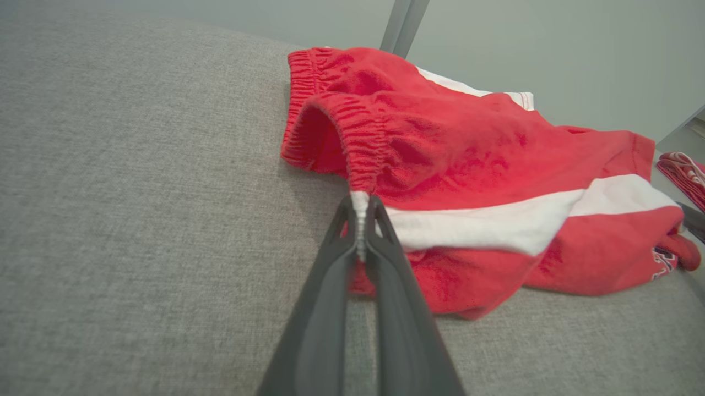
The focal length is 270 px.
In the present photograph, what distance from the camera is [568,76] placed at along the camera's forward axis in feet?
2.23

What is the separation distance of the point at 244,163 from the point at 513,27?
70.1 centimetres

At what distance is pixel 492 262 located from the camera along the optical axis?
0.11 meters

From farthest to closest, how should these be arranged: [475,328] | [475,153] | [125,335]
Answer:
[475,153]
[475,328]
[125,335]

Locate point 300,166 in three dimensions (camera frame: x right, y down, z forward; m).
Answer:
(-0.028, -0.011, 0.141)

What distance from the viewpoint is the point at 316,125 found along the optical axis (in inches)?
4.93

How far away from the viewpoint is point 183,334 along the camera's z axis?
85mm

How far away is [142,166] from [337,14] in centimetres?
53.4

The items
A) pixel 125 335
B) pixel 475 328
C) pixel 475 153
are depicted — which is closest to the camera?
pixel 125 335

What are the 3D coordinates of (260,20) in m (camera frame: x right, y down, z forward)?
(-0.186, -0.333, 0.525)

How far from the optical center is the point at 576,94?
717 millimetres

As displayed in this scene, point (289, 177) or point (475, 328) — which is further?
point (289, 177)

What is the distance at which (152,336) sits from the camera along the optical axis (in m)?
0.08

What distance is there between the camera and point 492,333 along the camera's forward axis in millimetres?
114

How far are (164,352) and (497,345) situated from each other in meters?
0.12

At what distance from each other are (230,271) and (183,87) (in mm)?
134

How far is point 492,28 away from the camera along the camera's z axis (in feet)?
1.92

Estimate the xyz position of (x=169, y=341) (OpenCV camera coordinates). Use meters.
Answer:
(-0.059, 0.050, 0.083)

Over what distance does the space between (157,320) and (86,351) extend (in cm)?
2.0

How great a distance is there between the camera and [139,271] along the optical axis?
93 mm

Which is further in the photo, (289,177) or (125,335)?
(289,177)

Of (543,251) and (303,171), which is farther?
(303,171)

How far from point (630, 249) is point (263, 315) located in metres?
0.18
